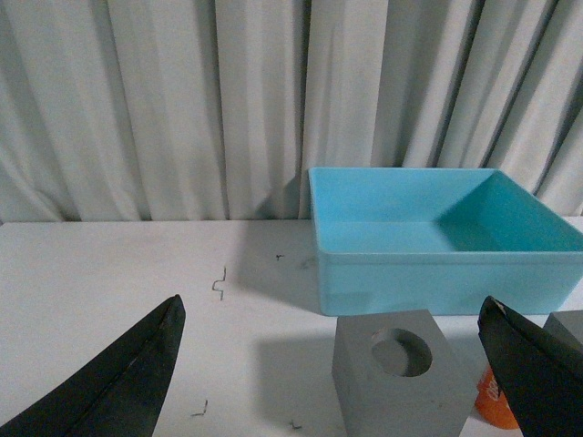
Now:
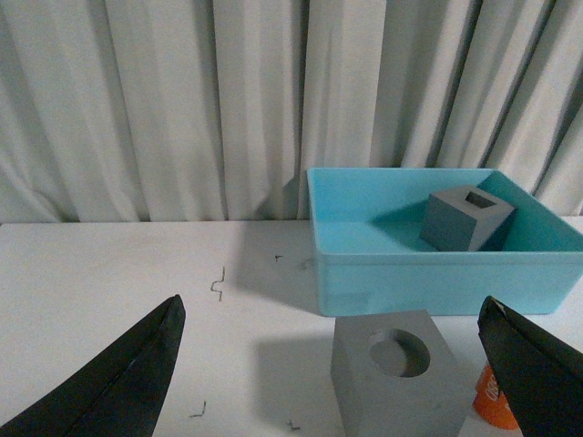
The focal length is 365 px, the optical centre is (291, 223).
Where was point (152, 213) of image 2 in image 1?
[153, 212]
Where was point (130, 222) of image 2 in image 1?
[131, 221]
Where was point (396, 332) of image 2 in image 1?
[398, 332]
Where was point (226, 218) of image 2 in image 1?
[227, 217]
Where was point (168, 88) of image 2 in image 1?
[170, 87]
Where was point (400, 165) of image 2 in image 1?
[401, 165]
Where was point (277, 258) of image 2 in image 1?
[278, 257]
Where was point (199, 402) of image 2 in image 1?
[201, 401]
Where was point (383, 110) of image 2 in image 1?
[384, 110]
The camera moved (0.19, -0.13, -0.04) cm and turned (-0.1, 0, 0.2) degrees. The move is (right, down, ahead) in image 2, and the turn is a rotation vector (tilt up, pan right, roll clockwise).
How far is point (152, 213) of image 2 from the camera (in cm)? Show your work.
Same point in image 1: (153, 212)
Lens distortion: small
With the camera's turn undone = (153, 212) rotated by (0.1, 0, -0.2) degrees = (153, 212)
Parallax in x = 153 - 152 = 1 px, too small to triangulate
Estimated depth ~ 62.2 cm
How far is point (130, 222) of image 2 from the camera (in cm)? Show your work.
Same point in image 1: (131, 221)
Lens distortion: small
With the camera's turn undone = (131, 221) rotated by (0.1, 0, -0.2) degrees = (131, 221)
Parallax in x = 131 - 130 = 1 px, too small to triangulate
Estimated depth ~ 63.2 cm
